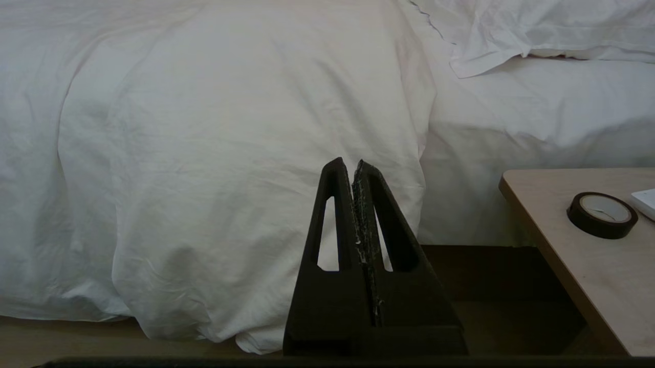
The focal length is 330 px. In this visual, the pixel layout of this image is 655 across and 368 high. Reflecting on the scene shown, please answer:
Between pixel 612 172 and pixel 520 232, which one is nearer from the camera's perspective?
pixel 612 172

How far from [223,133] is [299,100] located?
9.6 cm

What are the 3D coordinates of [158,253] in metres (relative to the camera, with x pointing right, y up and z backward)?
(-0.199, -0.081, -0.389)

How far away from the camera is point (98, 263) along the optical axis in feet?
1.716

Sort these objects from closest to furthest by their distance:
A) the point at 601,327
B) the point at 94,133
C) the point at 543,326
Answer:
the point at 601,327 → the point at 94,133 → the point at 543,326

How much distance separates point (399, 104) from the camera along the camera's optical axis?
381 mm

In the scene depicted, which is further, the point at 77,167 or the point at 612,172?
the point at 77,167

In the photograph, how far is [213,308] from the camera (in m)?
0.413

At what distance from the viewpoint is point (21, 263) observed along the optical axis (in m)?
0.505

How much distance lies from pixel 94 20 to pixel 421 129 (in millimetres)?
730

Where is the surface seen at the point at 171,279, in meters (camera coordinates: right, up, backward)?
(-0.191, -0.115, -0.402)

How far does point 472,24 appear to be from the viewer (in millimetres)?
544

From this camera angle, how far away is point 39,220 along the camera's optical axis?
0.482 metres

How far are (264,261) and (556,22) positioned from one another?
0.537 m

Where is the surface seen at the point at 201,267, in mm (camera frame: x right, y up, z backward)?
(-149, -97, -389)

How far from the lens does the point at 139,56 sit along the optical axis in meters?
0.488

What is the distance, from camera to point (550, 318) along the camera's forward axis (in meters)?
0.804

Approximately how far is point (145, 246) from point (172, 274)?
1.82 inches

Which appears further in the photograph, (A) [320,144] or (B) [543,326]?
(B) [543,326]

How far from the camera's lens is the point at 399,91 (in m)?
0.387

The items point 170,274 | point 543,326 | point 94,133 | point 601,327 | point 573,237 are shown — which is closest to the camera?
point 601,327

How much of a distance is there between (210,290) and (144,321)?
0.424ft

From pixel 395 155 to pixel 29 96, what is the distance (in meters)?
0.511
